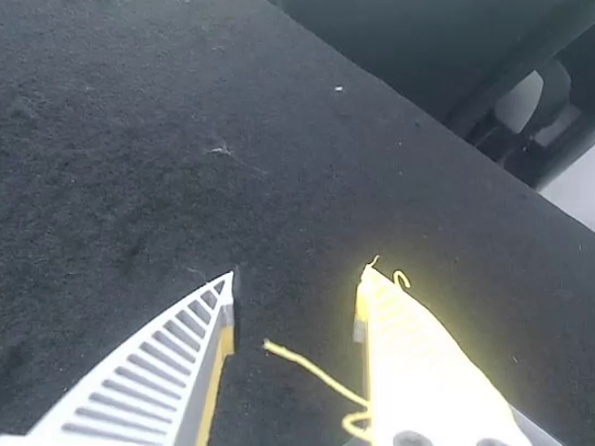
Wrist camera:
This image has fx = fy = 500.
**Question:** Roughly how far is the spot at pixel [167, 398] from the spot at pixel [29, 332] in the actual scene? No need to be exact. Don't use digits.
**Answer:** fifteen centimetres

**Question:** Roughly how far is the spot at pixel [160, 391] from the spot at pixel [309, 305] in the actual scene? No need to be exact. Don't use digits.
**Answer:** nineteen centimetres

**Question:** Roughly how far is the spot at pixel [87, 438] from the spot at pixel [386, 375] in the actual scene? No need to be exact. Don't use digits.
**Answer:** five centimetres

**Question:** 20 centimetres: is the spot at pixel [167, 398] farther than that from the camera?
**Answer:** no

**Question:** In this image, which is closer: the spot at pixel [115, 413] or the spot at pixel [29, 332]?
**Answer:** the spot at pixel [115, 413]

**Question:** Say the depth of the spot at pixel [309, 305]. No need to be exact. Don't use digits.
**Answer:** twenty-eight centimetres

